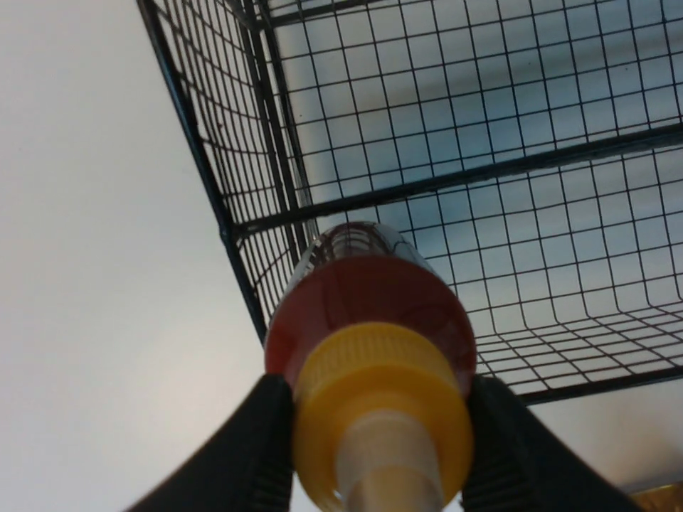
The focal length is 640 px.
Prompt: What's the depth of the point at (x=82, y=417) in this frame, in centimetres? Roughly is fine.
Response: 32cm

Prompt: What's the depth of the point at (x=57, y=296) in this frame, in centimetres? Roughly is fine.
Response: 31cm

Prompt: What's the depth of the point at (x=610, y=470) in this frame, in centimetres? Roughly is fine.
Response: 31cm

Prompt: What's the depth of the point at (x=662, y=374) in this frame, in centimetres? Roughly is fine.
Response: 19cm

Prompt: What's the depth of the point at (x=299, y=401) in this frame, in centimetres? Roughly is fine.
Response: 11cm

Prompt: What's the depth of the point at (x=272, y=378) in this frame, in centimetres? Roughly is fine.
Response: 11cm

